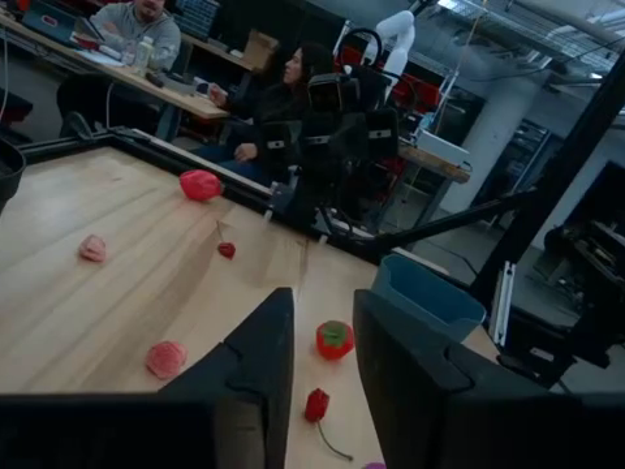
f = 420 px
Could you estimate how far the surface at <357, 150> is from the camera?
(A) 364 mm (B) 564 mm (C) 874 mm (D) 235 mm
(B) 564 mm
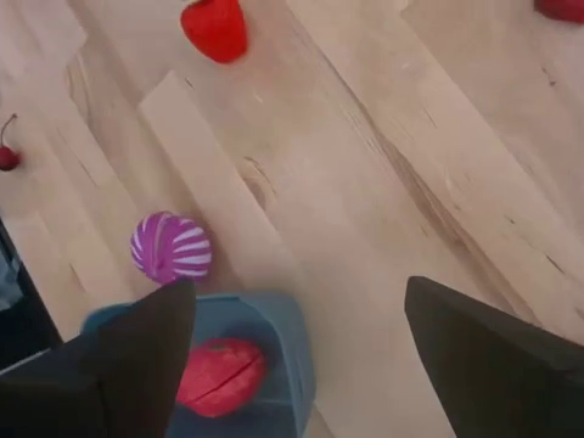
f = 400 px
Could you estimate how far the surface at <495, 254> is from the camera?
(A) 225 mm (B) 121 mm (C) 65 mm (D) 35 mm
(A) 225 mm
